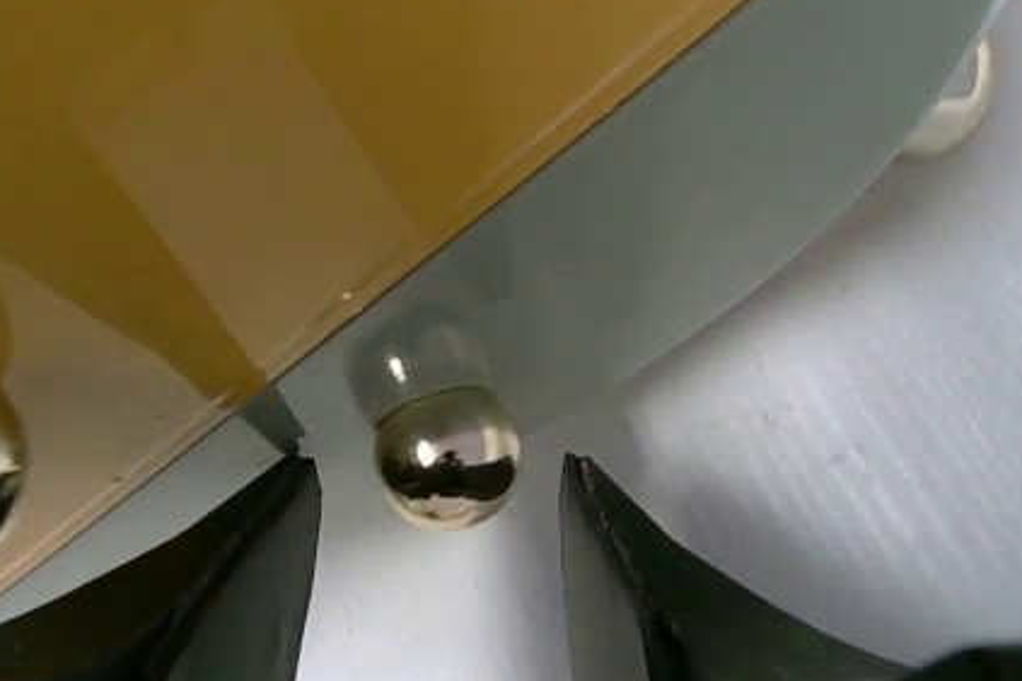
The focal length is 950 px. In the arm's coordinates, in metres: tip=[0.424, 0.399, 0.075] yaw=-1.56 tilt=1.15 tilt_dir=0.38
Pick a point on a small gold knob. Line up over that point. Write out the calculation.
Small gold knob: pixel (443, 455)
Where the gripper would land: (439, 477)
Gap right in the image ~ 0.012 m
Gap up in the image ~ 0.003 m
Image right, in the arm's axes = (cos(yaw), sin(yaw)) = (cos(-1.56), sin(-1.56)) = (0.011, -1.000)
Image up, in the arm's axes = (-sin(yaw), cos(yaw)) = (1.000, 0.011)
Move = gap right * image right + gap up * image up = 0.012 * (0.011, -1.000) + 0.003 * (1.000, 0.011) = (0.003, -0.012) m
Goal = tip + move = (0.424, 0.399) + (0.003, -0.012) = (0.427, 0.387) m
Distance to move = sqrt(0.003**2 + (-0.012)**2) = 0.012 m
Lined up before the move (within 0.02 m)? 0.012 < 0.02, so yes
